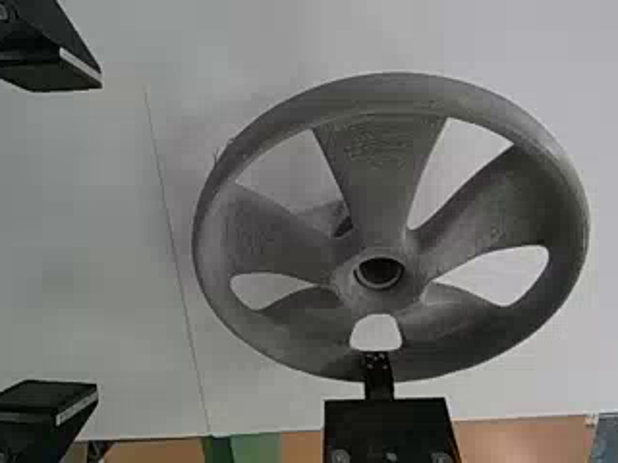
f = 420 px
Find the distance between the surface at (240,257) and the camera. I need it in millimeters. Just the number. 332
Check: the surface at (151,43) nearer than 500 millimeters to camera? yes
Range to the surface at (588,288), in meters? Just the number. 0.472
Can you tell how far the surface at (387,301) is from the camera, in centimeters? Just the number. 34.7
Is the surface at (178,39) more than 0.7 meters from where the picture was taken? no
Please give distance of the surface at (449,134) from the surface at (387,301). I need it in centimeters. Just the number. 17.6
